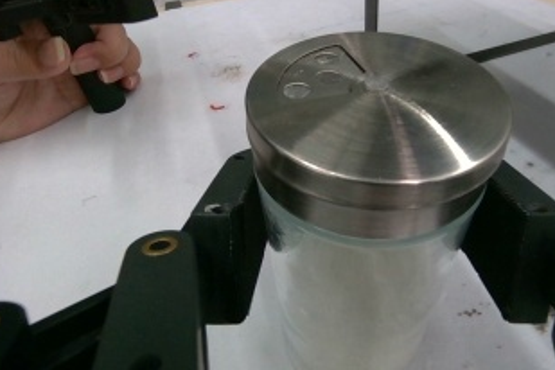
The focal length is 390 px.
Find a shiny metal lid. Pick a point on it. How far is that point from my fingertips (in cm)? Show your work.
Where the fingertips would meet: pixel (355, 176), depth ≈ 11.2 cm
Shiny metal lid: pixel (379, 112), depth ≈ 5.6 cm
Forward = object depth − fingertip depth = 5.6 − 11.2 = -5.6 cm
Right of the fingertips ≈ -0.1 cm
Down from the fingertips ≈ -1.3 cm
Distance = √(forward² + right² + down²) = √((-5.6)² + (-0.1)² + (-1.3)²) = 5.7 cm
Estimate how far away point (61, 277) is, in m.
0.181
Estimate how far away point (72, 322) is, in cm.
6.1
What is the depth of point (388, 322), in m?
0.073
